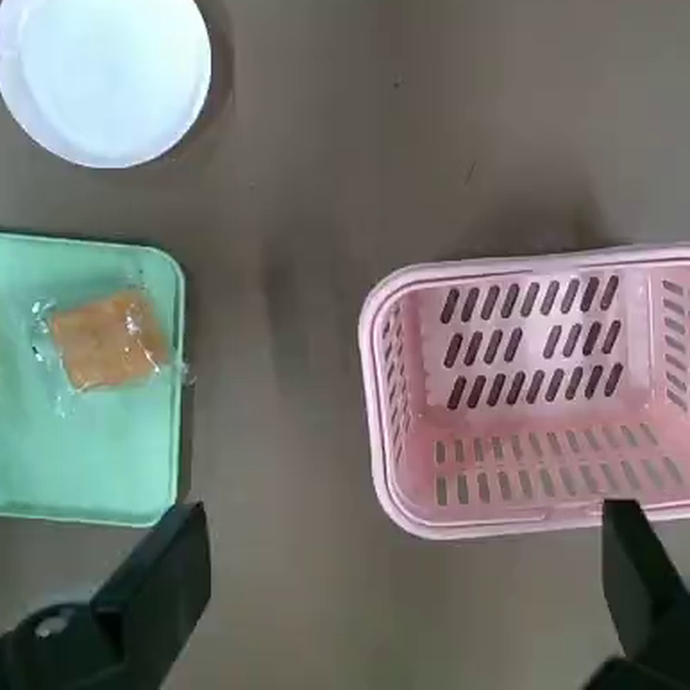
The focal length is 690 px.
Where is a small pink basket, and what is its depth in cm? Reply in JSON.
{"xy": [540, 387], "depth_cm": 64.4}
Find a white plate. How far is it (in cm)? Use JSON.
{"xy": [102, 54], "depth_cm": 59.4}
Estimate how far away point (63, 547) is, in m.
0.66
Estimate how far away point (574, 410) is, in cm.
64.6
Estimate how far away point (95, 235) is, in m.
0.62
